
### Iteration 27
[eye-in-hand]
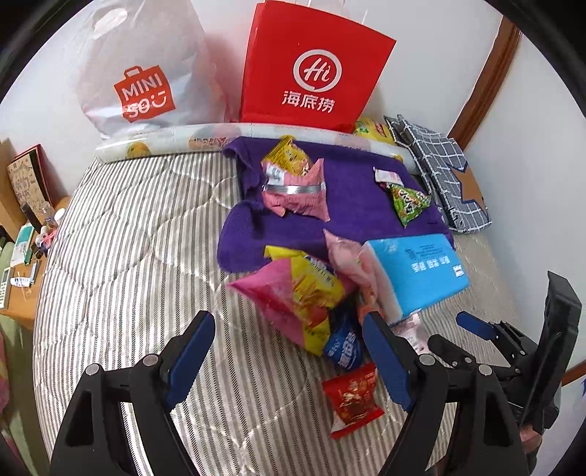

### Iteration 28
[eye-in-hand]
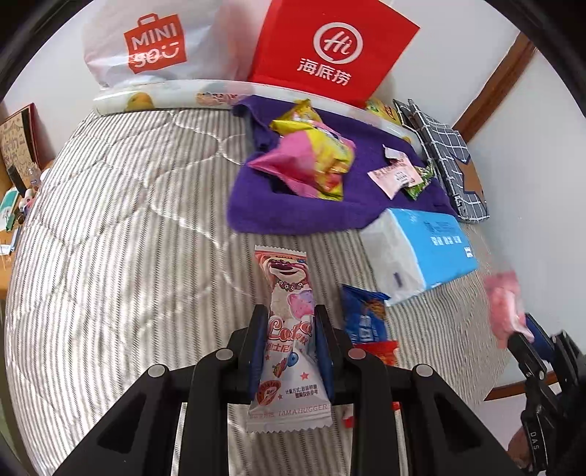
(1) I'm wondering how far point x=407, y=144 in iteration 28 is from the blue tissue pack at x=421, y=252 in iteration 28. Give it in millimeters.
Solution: ~322 millimeters
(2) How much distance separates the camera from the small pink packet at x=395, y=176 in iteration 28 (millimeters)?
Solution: ~297 millimeters

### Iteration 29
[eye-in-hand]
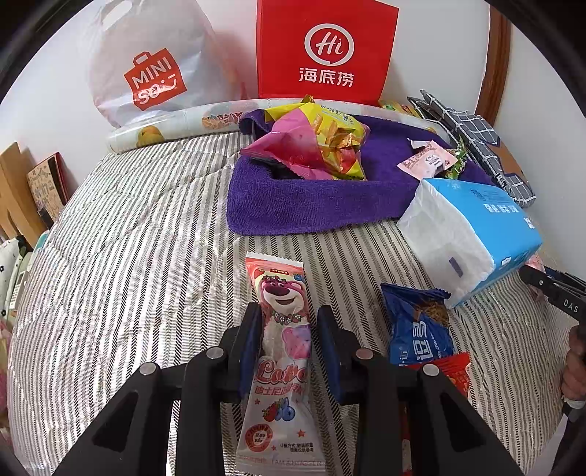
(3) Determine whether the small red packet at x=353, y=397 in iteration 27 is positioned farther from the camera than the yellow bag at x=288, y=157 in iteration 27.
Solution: No
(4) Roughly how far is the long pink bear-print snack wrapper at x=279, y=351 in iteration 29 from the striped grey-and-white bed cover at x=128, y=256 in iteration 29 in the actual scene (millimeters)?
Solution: ~141 millimeters
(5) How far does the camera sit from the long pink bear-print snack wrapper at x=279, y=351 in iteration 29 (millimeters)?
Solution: ~101 millimeters
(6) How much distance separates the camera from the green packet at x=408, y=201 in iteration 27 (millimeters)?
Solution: ~313 millimeters
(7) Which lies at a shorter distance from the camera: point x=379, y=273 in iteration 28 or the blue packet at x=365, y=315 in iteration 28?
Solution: The blue packet at x=365, y=315 in iteration 28
